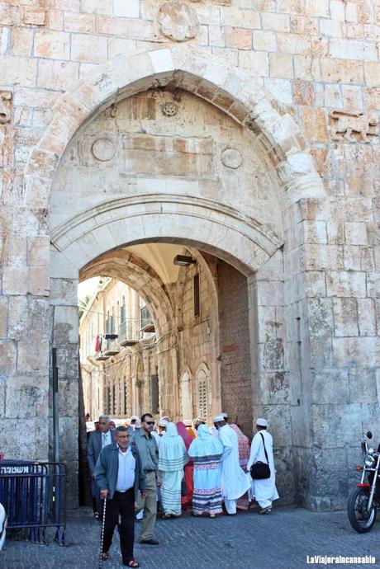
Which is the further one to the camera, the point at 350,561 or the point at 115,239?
the point at 115,239

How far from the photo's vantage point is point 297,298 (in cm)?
967

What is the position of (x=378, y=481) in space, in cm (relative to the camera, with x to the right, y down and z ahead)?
(213, 222, 770)

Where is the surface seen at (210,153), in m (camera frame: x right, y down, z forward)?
(0.30, -1.95, 10.18)

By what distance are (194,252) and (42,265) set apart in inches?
230

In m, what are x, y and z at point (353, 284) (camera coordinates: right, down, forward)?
(2.30, 0.01, 9.59)

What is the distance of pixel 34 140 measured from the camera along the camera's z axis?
8.93 meters

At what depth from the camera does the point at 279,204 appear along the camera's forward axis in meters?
10.3

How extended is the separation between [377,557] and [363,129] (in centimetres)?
619

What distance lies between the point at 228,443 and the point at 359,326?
95.9 inches

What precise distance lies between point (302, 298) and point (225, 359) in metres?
3.31

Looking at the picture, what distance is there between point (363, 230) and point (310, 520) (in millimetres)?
4088

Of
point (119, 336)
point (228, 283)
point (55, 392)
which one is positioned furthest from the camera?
point (119, 336)

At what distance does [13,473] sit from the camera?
6.82 metres

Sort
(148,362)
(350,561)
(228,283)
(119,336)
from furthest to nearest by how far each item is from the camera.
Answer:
(119,336)
(148,362)
(228,283)
(350,561)

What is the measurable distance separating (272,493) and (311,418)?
3.62ft

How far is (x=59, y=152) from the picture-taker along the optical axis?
8938mm

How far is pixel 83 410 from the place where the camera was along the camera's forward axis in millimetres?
9547

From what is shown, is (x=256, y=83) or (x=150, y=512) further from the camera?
(x=256, y=83)

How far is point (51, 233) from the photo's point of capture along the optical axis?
30.0 ft

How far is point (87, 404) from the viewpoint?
4134cm

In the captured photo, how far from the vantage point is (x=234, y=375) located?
38.9ft

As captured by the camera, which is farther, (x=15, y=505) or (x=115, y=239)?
(x=115, y=239)
